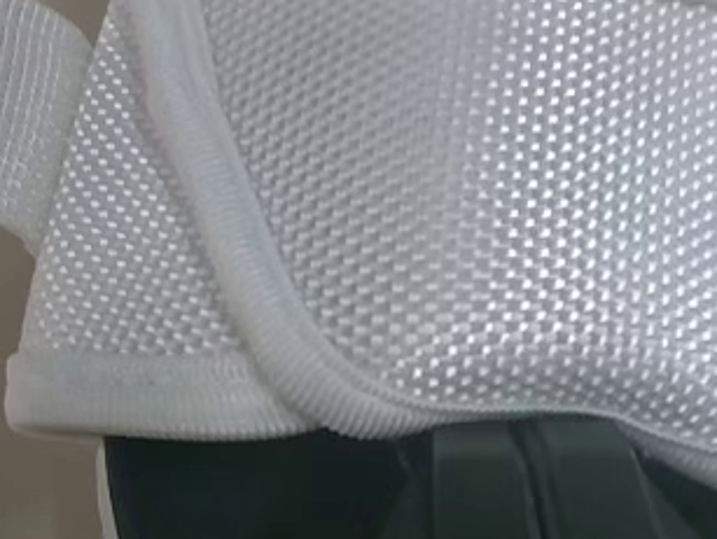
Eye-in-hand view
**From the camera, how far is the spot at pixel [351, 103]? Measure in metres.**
~0.102 metres

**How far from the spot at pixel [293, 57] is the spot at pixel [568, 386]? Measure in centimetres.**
~4.8 centimetres

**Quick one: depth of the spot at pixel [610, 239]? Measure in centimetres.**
~9.2 centimetres

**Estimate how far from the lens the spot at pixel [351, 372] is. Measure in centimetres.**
~8.8 centimetres

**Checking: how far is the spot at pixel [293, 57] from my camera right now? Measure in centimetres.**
~10.6 centimetres

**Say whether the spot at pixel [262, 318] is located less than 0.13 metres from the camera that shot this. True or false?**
true

